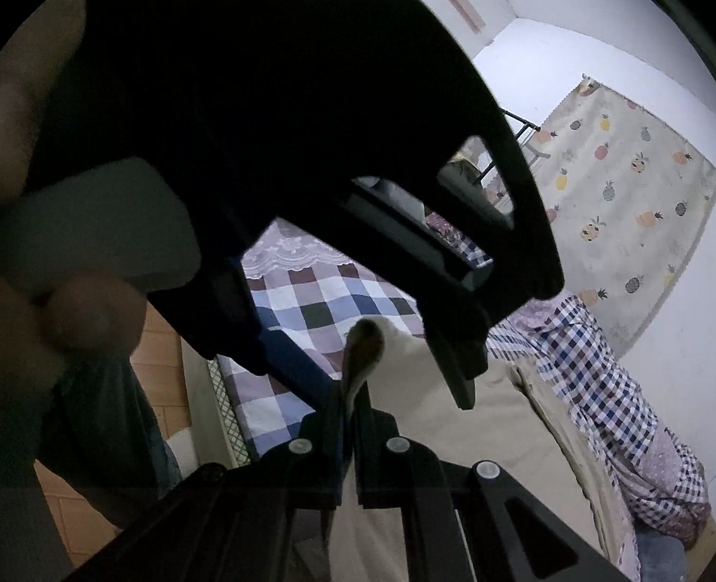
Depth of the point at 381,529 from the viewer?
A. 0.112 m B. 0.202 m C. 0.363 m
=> A
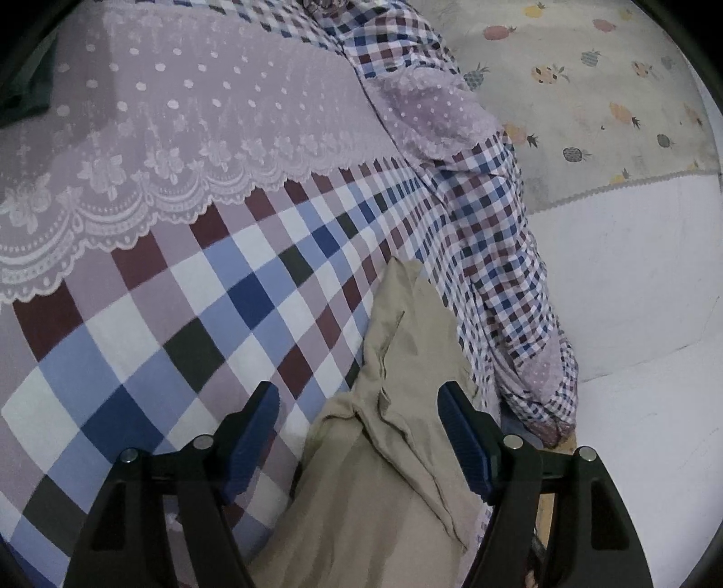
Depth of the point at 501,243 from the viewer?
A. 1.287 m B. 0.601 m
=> B
